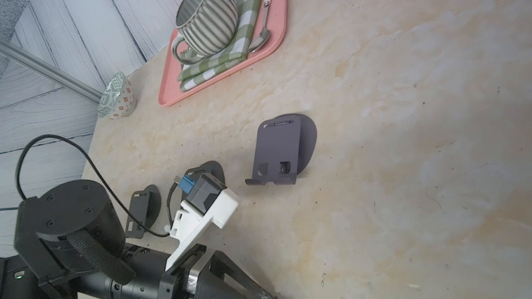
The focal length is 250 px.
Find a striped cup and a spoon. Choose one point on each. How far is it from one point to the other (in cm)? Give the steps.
Striped cup: at (206, 16), depth ≈ 37.9 cm
Spoon: at (263, 37), depth ≈ 37.8 cm
Offset across the image ≈ 9.2 cm
Depth offset = 37.9 - 37.8 = 0.1 cm
Total distance = sqrt(offset across the image^2 + depth offset^2) = sqrt(9.2^2 + 0.1^2) = 9.2 cm
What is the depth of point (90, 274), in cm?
22.4
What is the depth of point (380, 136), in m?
0.24
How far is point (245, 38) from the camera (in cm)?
39.6
